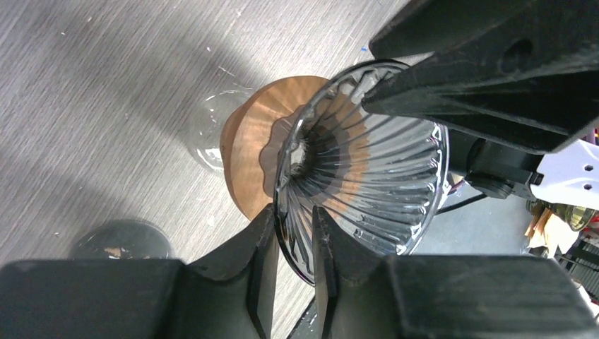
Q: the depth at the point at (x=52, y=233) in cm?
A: 25.9 centimetres
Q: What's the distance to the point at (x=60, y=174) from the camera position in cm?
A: 25.1 centimetres
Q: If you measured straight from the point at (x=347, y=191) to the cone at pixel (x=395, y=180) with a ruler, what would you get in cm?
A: 2.8 centimetres
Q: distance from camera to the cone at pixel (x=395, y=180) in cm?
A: 17.5 centimetres
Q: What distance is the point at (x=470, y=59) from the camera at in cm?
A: 9.2 centimetres
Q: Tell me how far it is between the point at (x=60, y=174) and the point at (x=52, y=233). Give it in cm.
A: 5.3 centimetres
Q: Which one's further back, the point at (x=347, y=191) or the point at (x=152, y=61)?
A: the point at (x=152, y=61)
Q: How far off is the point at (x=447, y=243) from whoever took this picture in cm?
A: 54.1 centimetres
